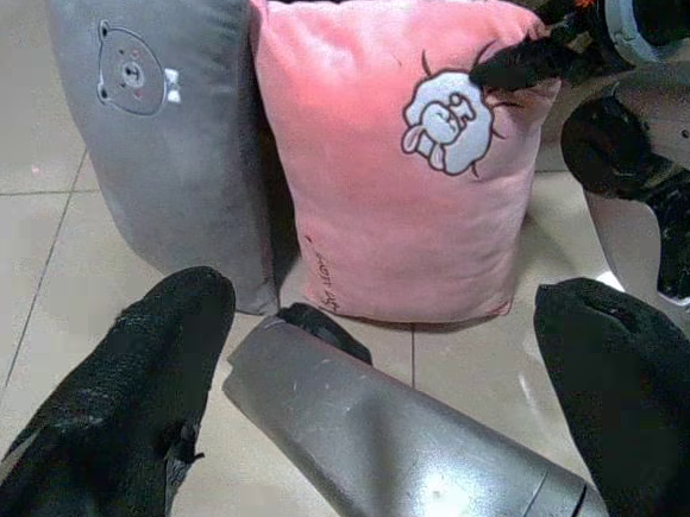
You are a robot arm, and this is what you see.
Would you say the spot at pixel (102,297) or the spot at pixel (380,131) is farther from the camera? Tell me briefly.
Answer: The spot at pixel (102,297) is farther.
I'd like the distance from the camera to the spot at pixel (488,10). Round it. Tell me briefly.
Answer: The camera is 14 inches from the spot at pixel (488,10).
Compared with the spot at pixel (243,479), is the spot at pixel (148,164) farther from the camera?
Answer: no
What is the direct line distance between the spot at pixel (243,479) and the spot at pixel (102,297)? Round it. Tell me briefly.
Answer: Best guess: 14 inches.
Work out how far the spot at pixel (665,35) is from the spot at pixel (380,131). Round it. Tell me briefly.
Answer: Looks like 8 inches.
